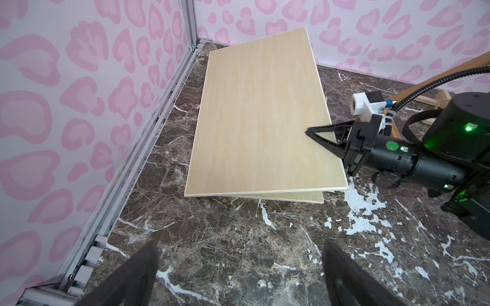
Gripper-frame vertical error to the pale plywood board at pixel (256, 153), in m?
For the arm to point straight at the pale plywood board at pixel (256, 153), its up/down shift in the gripper's own frame is 0.069 metres down.
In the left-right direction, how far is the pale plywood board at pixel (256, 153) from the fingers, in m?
Measured left/right from the fingertips, the pale plywood board at pixel (256, 153) sits 0.033 metres to the right.
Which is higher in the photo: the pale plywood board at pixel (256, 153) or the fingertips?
The pale plywood board at pixel (256, 153) is higher in the photo.
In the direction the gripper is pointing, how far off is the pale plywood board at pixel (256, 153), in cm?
Ignoring sideways offset, the pale plywood board at pixel (256, 153) is ahead of the fingertips along the tool axis by 24.3 centimetres.
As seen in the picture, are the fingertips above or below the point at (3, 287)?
The fingertips appear above the point at (3, 287) in the picture.
